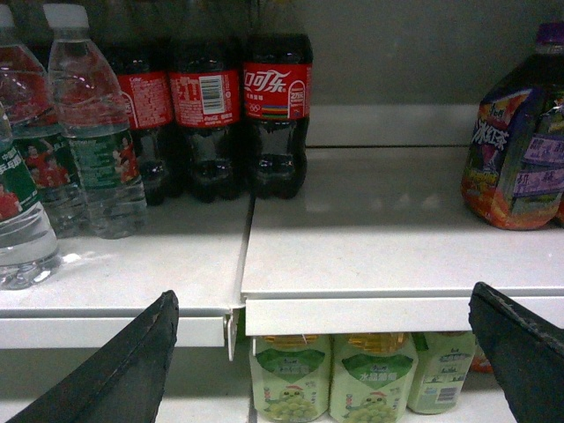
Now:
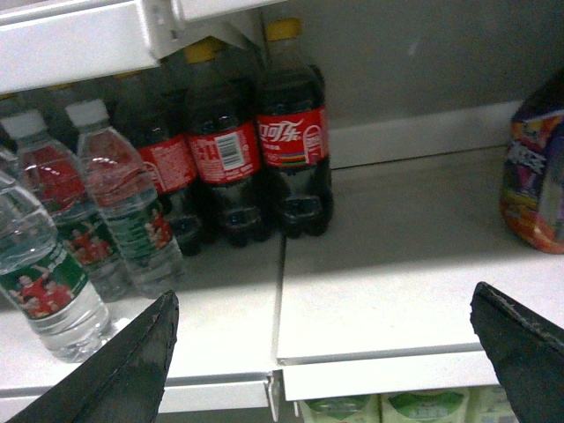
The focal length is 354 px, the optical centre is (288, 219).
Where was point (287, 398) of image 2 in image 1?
[247, 333]
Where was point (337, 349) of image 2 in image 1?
[302, 288]
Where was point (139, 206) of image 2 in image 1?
[109, 131]
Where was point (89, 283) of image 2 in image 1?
[40, 204]
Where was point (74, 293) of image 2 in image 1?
[22, 206]
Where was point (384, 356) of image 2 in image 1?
[349, 298]
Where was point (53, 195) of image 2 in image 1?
[12, 100]
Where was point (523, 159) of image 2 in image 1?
[488, 137]
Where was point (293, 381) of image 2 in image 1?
[254, 314]
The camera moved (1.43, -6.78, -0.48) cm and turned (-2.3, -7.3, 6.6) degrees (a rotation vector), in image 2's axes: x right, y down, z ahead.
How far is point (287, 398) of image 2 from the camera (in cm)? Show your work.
In image 1: (247, 333)
Lens distortion: small
Without the rotation = (247, 333) rotated by (2.3, 7.3, -6.6) degrees = (305, 318)
Parallax in y = 318 − 398 = -80 px
Pixels from centre = 318 − 219 = 99 px
Depth = (focal length × move down − pixels from centre × move ahead) ÷ parallax = (354 × (-6.78) − 99 × (-0.48)) ÷ (-80) = (-2400.12 − (-47.52)) ÷ (-80) = -2352.6 ÷ (-80) = 29.4 cm
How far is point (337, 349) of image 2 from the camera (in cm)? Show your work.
In image 1: (302, 288)
Lens distortion: small
Without the rotation = (302, 288) rotated by (2.3, 7.3, -6.6) degrees = (354, 270)
Parallax in y = 270 − 349 = -79 px
Pixels from centre = 270 − 219 = 51 px
Depth = (focal length × move down − pixels from centre × move ahead) ÷ parallax = (354 × (-6.78) − 51 × (-0.48)) ÷ (-79) = (-2400.12 − (-24.48)) ÷ (-79) = -2375.64 ÷ (-79) = 30.1 cm
